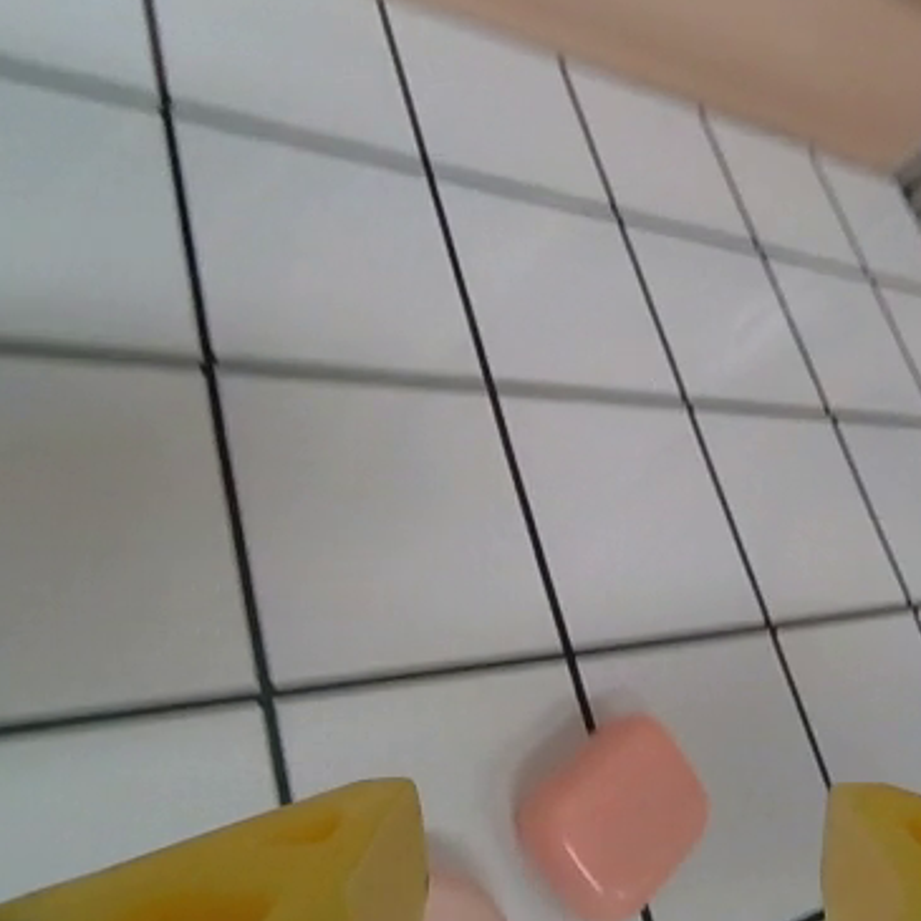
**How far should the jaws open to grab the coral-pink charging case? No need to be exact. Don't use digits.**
Six centimetres

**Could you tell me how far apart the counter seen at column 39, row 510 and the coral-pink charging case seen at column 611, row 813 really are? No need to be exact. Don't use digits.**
Seventeen centimetres

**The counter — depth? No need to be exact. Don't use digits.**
Twenty-four centimetres

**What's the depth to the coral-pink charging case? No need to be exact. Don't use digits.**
Twenty-eight centimetres

